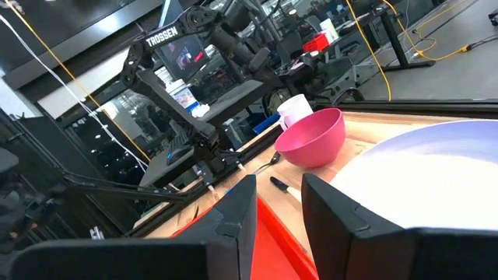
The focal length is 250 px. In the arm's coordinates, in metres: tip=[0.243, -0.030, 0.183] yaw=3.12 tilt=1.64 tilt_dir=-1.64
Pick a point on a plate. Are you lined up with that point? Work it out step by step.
Plate: at (436, 179)
Going straight down, the gripper lands: below the image
Gap right in the image ≈ 0.139 m
Gap up in the image ≈ 0.201 m
Image right, in the arm's axes = (cos(yaw), sin(yaw)) = (cos(3.12), sin(3.12)) = (-1.000, 0.022)
Image up, in the arm's axes = (-sin(yaw), cos(yaw)) = (-0.022, -1.000)
Move = gap right · image right + gap up · image up = 0.139 · (-1.000, 0.022) + 0.201 · (-0.022, -1.000) = (-0.143, -0.198) m
Goal = tip + move = (0.243, -0.030) + (-0.143, -0.198) = (0.100, -0.228) m
Length of the move = √((-0.143)² + (-0.198)²) = 0.244 m
Lined up (within 0.02 m)? 0.244 ≥ 0.02, so no
